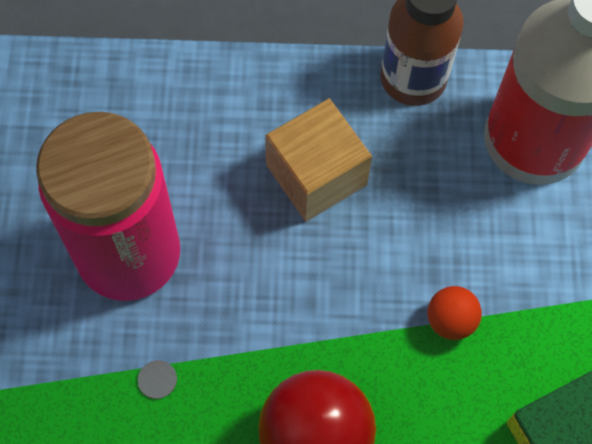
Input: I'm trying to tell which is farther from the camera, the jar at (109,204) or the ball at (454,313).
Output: The ball
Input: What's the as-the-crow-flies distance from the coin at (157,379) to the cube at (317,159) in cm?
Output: 16.5cm
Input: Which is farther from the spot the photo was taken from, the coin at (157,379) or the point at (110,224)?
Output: The coin at (157,379)
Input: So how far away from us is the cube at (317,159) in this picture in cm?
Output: 67.7cm
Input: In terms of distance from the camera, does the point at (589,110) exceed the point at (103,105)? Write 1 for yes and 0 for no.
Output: 0
